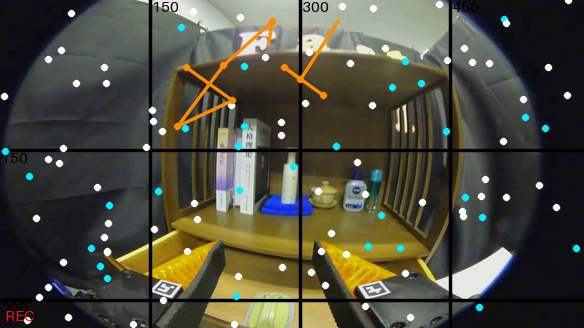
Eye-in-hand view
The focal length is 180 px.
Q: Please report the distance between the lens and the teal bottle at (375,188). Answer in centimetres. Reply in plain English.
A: Close to 48.9 cm.
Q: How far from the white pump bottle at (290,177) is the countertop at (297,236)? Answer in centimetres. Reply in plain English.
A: Around 21.1 cm, point to point.
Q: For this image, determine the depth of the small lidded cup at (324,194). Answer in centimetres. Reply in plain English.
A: Looks like 50.2 cm.
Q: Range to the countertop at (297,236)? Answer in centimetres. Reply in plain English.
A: The depth is 33.5 cm.
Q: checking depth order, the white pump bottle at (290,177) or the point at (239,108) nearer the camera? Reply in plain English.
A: The white pump bottle at (290,177).
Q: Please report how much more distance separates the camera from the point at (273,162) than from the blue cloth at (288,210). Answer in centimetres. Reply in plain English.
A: I'd say 16.1 cm.
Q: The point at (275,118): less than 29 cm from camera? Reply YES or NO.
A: NO
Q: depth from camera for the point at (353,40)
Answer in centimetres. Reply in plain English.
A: Maybe 102.8 cm.
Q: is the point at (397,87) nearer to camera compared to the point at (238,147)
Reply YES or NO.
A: YES
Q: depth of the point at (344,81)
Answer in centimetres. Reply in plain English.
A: 37.6 cm.
